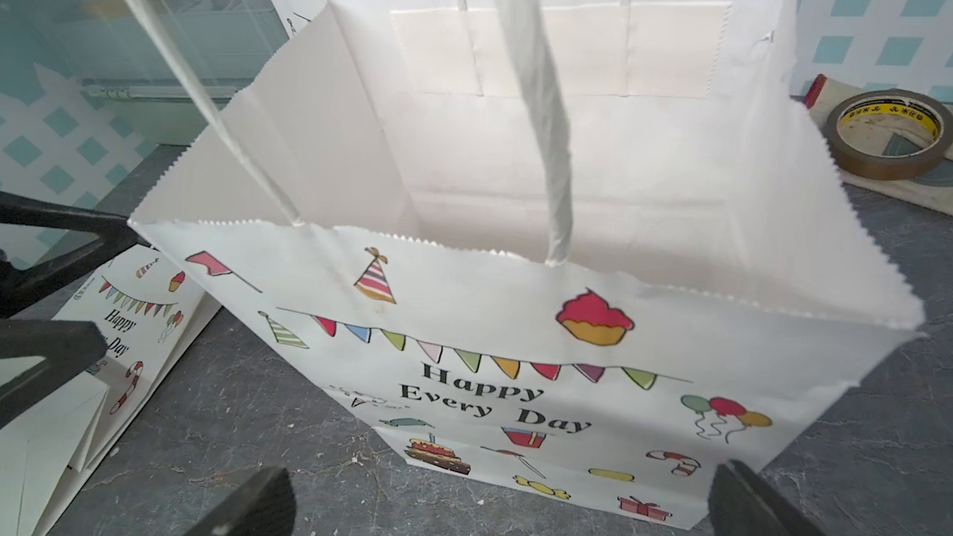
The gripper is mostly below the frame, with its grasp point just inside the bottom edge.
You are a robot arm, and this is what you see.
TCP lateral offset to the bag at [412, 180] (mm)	left: 64
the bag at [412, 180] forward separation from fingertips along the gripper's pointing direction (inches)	9.1
